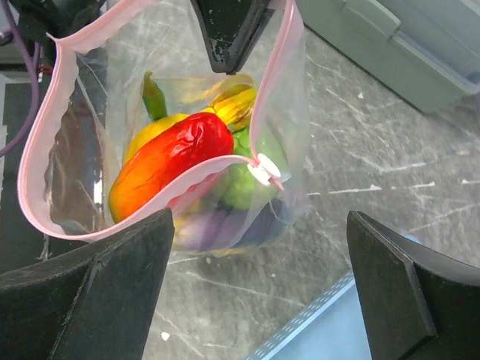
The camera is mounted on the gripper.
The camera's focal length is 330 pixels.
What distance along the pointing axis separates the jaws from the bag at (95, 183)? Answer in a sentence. In the pointing direction, the distance still to close between the jaws and the bag is 19.9 cm.
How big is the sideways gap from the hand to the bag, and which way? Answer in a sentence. Taken left-right from the claw, the bag is located 23.9 cm left.
